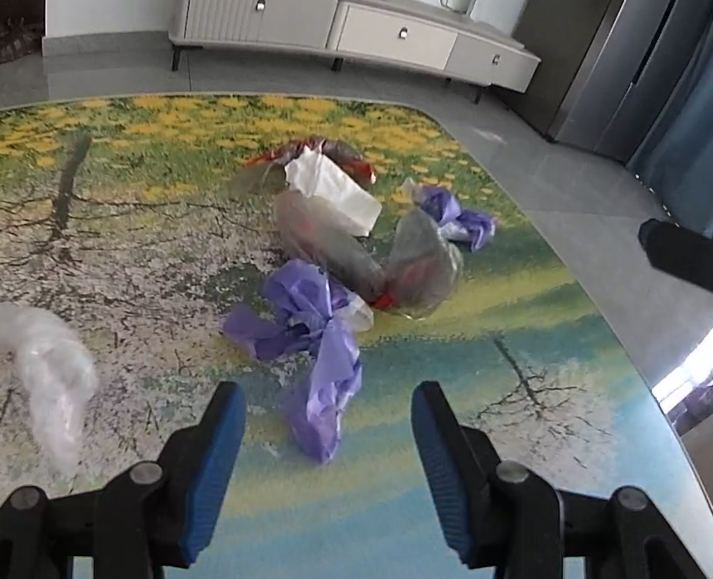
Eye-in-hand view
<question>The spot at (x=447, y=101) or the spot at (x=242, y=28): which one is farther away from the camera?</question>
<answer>The spot at (x=447, y=101).</answer>
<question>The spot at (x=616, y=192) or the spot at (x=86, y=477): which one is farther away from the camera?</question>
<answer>The spot at (x=616, y=192).</answer>
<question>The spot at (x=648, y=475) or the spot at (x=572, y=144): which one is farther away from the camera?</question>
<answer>The spot at (x=572, y=144).</answer>
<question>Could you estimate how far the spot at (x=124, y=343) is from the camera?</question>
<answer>About 0.19 m.</answer>
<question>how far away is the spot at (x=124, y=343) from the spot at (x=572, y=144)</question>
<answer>About 2.44 m.</answer>
